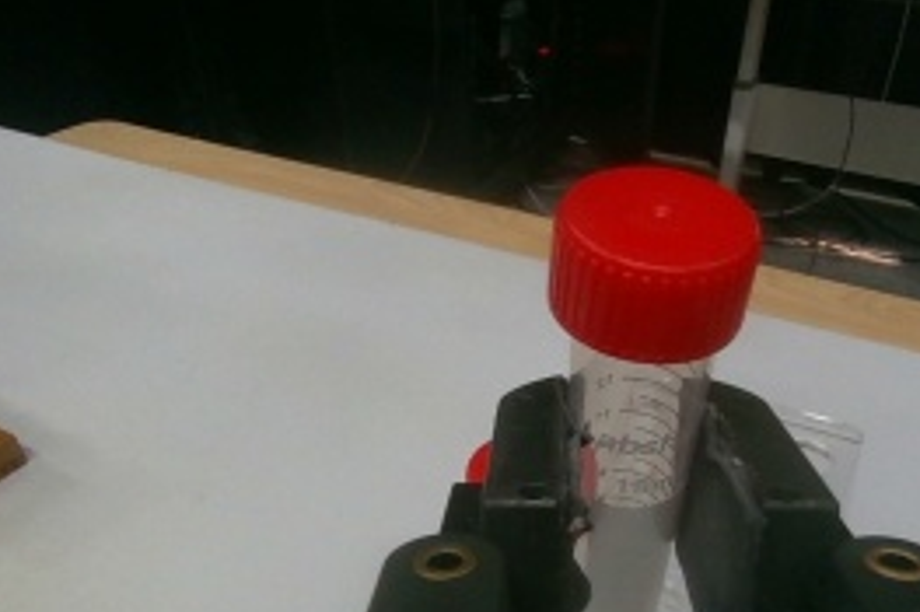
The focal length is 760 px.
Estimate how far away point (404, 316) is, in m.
0.415
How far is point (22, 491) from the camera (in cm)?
30.5
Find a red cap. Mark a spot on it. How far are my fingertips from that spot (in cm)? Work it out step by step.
Where the fingertips would meet: at (611, 449), depth: about 11.2 cm
Red cap: at (659, 239), depth: about 6.2 cm
Ahead = object depth - fingertip depth = 6.2 - 11.2 = -5.0 cm
Right of the fingertips: about 0.0 cm
Down from the fingertips: about -2.0 cm
Distance = sqrt(ahead^2 + right^2 + down^2) = sqrt((-5.0)^2 + 0.0^2 + (-2.0)^2) = 5.4 cm
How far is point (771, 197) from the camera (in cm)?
206.3
